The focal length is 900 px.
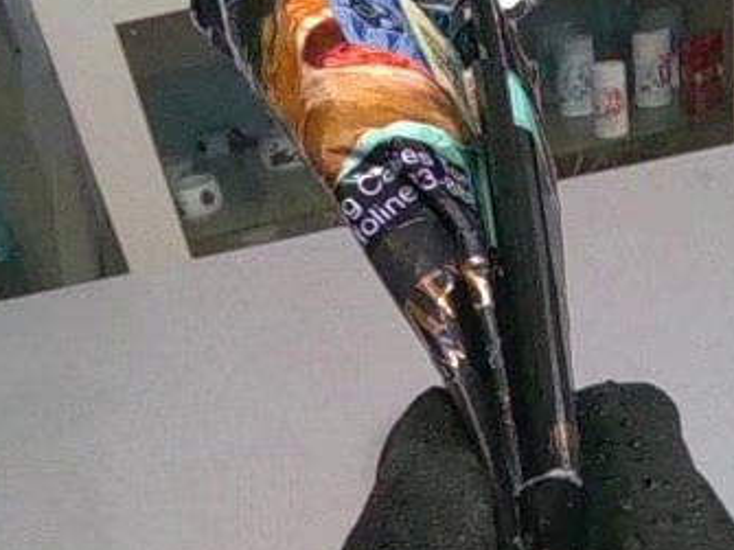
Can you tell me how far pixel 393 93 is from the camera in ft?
0.362

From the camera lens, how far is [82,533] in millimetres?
306

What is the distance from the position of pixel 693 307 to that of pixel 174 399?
219mm

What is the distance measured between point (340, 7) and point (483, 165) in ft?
0.102

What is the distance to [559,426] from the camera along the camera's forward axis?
81 millimetres

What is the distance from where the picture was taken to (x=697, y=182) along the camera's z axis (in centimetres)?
47.2

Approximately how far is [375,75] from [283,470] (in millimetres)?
224

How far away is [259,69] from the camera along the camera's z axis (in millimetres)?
123

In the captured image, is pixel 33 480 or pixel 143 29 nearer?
pixel 33 480

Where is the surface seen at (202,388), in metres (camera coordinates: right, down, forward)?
(-0.069, 0.048, 0.381)

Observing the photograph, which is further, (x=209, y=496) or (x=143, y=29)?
(x=143, y=29)

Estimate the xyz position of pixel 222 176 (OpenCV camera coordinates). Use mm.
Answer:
(-140, -95, 904)

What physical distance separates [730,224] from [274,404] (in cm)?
23.3

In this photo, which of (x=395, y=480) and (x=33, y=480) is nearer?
(x=395, y=480)

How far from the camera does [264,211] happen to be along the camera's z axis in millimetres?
915

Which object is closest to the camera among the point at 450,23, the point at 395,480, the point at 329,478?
the point at 395,480

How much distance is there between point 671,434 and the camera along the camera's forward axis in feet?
0.258

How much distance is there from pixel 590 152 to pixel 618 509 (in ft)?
2.969

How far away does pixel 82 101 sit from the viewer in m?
0.826

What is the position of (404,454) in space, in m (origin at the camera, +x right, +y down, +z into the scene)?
(0.003, 0.017, 0.081)

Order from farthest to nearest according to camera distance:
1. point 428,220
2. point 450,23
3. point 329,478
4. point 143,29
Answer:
1. point 143,29
2. point 329,478
3. point 450,23
4. point 428,220

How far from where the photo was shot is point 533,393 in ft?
0.274

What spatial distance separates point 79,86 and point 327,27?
75.7cm
